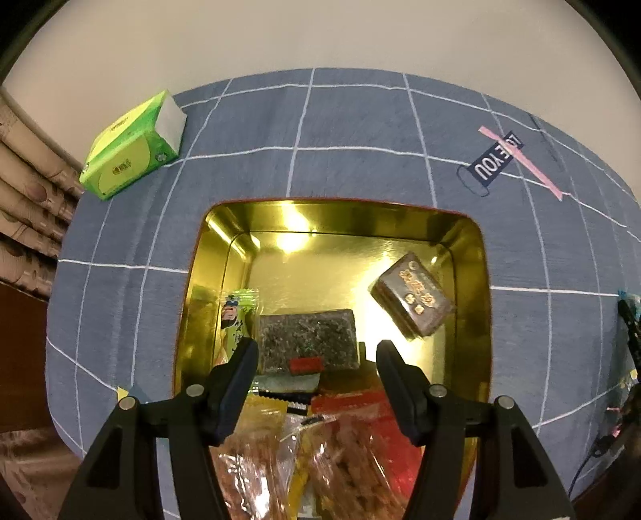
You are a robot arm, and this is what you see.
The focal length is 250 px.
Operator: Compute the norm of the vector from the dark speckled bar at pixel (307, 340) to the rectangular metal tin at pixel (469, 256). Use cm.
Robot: 11.6 centimetres or so.
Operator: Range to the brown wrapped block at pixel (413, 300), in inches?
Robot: 5.6 inches from the camera.
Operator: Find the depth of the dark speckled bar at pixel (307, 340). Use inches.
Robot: It's 5.5 inches away.
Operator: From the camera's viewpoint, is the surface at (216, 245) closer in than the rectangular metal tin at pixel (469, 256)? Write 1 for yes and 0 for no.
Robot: 0
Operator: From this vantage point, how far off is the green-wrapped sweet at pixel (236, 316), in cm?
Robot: About 15.7 centimetres from the camera.
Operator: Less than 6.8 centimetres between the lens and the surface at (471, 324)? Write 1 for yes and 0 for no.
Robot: 0
